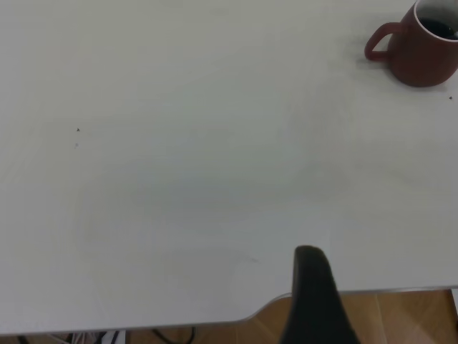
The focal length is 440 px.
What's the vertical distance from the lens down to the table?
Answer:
470 millimetres
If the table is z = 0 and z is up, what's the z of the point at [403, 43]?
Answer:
60 millimetres
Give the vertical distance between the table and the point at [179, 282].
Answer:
0 millimetres
